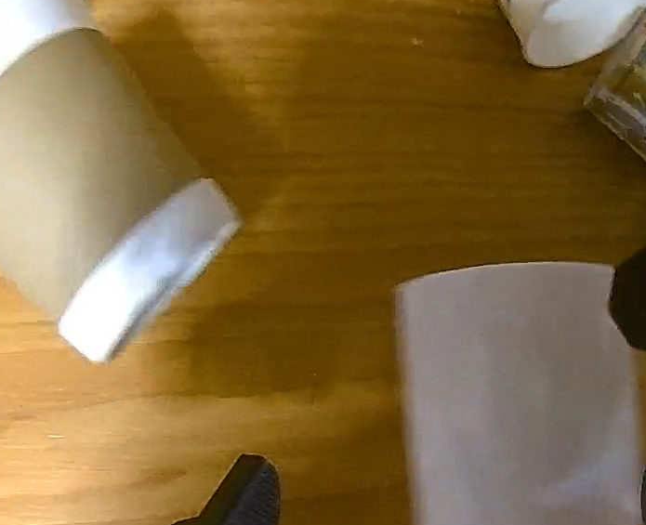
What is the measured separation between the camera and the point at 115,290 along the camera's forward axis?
0.118 m

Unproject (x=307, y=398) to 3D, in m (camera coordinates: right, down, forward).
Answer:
(-0.005, 0.040, 0.169)

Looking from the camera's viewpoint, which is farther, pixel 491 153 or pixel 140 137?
pixel 491 153

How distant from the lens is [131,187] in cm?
12.1

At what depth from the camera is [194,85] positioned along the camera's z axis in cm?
18.9

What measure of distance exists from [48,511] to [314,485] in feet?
0.275

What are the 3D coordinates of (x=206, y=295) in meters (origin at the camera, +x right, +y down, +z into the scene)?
(-0.036, 0.010, 0.172)

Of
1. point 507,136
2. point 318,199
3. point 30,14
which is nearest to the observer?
point 30,14

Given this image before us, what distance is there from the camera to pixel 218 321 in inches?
6.73

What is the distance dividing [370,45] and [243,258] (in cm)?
9.4

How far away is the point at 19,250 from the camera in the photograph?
0.120 m

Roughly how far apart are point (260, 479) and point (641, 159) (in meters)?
0.207

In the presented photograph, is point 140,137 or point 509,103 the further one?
point 509,103

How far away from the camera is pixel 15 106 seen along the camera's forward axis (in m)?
0.112

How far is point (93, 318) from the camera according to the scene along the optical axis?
0.120 metres

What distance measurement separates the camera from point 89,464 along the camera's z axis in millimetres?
153

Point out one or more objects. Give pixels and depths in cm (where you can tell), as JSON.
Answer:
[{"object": "translucent white plastic cup", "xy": [520, 436]}, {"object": "round wooden table", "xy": [315, 83], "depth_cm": 19.7}]

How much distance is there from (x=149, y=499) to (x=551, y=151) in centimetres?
18.9
